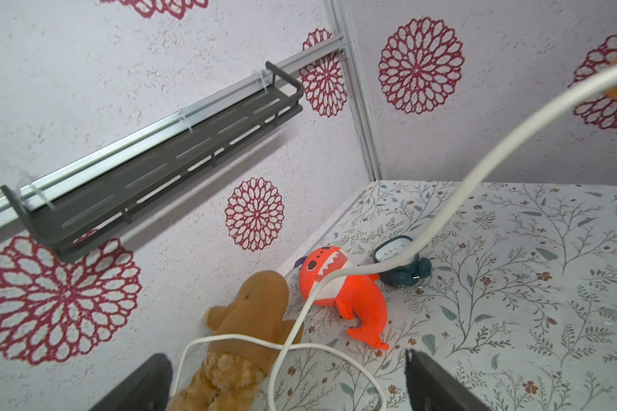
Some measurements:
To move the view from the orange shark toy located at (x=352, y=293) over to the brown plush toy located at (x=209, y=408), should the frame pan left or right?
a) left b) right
a
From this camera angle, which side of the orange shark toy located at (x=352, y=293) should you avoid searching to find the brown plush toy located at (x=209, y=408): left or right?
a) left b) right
b
